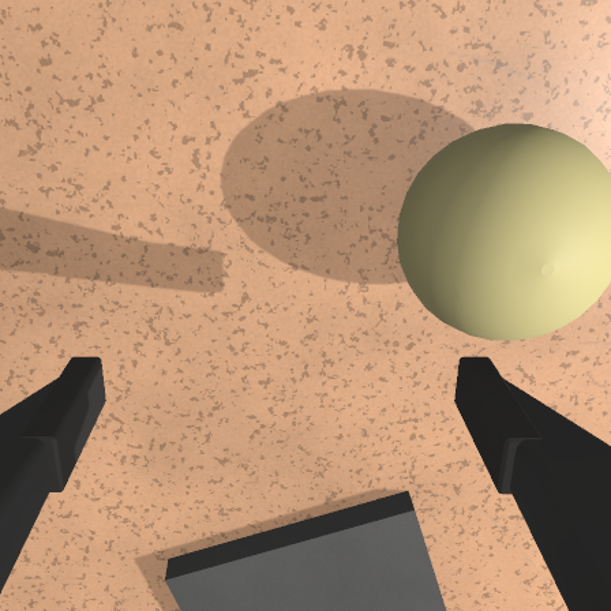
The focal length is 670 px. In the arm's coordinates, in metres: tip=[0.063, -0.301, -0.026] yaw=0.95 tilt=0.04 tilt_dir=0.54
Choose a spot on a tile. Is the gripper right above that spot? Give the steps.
Tile: at (318, 588)
Spot straight below the gripper: (273, 297)
Error right in the image ≈ 0.012 m
Error up in the image ≈ -0.085 m
Image right, in the arm's axes = (cos(yaw), sin(yaw)) = (cos(0.95), sin(0.95)) = (0.582, 0.813)
Image up, in the arm's axes = (-sin(yaw), cos(yaw)) = (-0.813, 0.582)
Move = error right · image right + error up · image up = 0.012 · (0.582, 0.813) + (-0.085) · (-0.813, 0.582) = (0.076, -0.040) m
Target = tip + move = (0.063, -0.301) + (0.076, -0.040) = (0.139, -0.341) m
Length of the move = √(0.076² + (-0.040)²) = 0.086 m
Lined up (within 0.02 m)? 0.086 ≥ 0.02, so no
